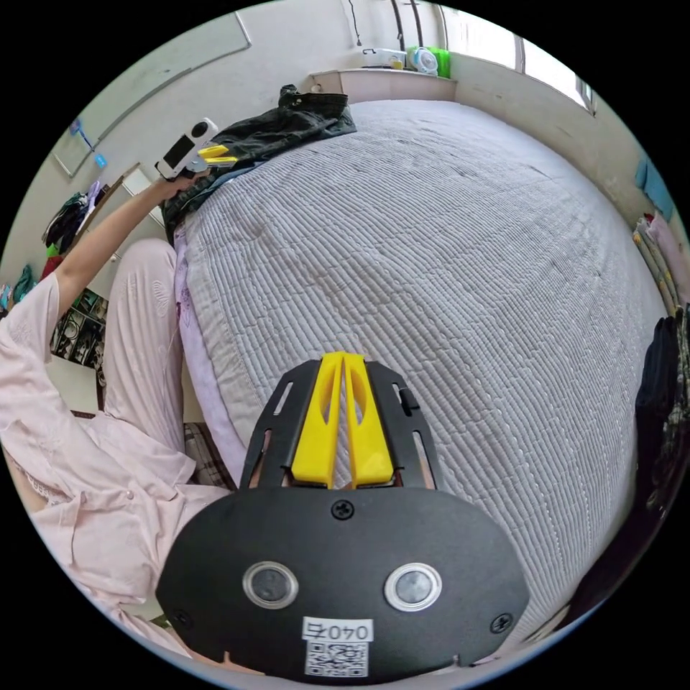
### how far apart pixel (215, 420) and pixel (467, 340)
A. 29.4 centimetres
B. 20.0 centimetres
A

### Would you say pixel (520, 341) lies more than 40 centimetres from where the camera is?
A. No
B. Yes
A

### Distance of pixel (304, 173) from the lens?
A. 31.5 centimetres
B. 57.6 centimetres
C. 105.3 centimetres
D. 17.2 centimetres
A

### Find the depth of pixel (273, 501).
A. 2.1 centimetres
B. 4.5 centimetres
B

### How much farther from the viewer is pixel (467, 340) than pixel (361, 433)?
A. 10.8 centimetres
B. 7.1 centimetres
A

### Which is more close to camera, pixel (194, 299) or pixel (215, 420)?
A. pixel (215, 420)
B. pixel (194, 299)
A

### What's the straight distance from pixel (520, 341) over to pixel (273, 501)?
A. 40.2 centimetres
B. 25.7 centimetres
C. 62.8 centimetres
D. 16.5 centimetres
B

